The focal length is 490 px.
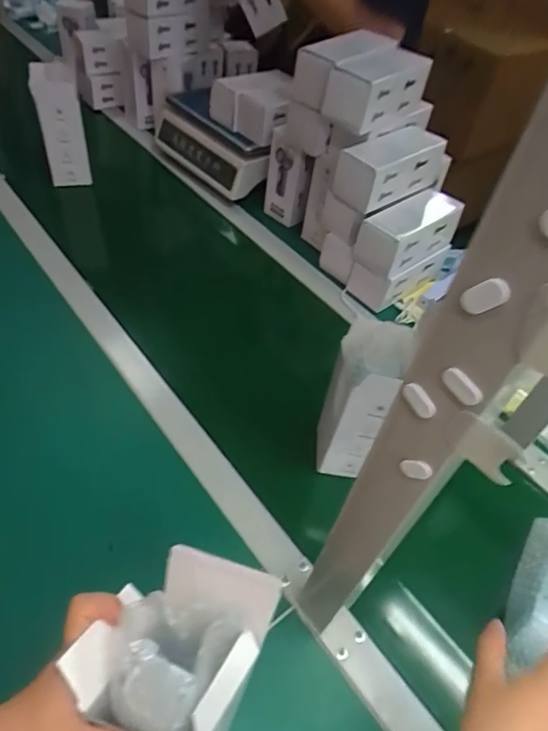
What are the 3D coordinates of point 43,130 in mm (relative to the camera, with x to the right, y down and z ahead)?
(-413, -421, 873)

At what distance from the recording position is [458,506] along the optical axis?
898 millimetres

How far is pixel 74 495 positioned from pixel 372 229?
0.560 m

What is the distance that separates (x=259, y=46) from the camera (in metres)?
1.130

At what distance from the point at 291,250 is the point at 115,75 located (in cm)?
64.5

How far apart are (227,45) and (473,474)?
1082 millimetres

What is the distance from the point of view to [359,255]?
2.552 ft

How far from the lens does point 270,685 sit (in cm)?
45.7

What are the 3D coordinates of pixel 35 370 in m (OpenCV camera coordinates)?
(-0.326, 0.007, 0.668)

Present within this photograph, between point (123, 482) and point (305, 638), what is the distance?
27.7 cm

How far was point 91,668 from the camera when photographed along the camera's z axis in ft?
0.984

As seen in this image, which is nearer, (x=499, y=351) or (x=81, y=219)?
(x=499, y=351)

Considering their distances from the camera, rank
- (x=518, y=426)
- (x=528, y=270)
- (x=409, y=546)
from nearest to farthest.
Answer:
1. (x=528, y=270)
2. (x=518, y=426)
3. (x=409, y=546)

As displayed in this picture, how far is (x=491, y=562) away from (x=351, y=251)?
60.8 cm

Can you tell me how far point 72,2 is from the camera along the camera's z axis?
120.6 cm

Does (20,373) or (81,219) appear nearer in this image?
(20,373)

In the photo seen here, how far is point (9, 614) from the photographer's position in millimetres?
538

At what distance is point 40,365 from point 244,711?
1.588ft

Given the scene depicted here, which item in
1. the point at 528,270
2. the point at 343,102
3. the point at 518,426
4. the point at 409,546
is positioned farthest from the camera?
the point at 409,546

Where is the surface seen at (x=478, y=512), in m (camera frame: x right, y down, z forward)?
(0.370, 0.265, 0.879)

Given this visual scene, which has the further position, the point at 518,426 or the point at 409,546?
the point at 409,546

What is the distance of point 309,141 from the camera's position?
0.809m

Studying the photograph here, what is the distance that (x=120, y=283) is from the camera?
118.5 cm
